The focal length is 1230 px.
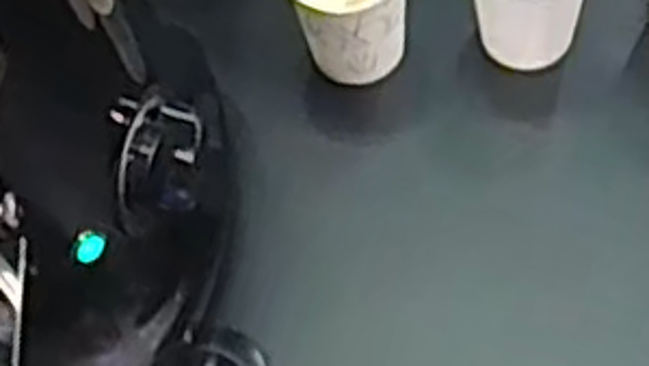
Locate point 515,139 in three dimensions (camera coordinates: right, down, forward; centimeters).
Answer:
(10.6, -2.4, 68.0)

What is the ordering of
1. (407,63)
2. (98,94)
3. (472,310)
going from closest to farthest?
1. (98,94)
2. (472,310)
3. (407,63)

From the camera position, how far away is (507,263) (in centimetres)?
64.3

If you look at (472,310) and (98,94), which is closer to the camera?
(98,94)

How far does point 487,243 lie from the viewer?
649 mm

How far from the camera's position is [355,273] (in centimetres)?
64.3

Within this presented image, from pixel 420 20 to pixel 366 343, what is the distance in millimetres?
199

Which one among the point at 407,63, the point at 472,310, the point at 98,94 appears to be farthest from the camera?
the point at 407,63

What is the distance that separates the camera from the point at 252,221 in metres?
0.651

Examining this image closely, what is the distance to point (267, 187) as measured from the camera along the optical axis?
0.663 m

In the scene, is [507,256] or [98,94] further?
[507,256]

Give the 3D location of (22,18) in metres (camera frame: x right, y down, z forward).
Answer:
(-0.121, -0.066, 0.508)

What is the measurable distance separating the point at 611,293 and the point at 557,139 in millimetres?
98

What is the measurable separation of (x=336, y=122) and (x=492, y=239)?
0.111 metres

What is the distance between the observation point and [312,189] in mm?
667

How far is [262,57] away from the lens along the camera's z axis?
721 mm

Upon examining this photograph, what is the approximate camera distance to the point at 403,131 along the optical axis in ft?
2.266

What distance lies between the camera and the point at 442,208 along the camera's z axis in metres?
0.662

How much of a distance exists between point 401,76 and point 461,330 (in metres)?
0.159

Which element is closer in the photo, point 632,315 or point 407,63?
point 632,315

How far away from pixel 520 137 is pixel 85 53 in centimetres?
25.2

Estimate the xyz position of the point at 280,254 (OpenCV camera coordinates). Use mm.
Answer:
(-23, 37, 647)

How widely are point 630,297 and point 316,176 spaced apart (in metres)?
0.179
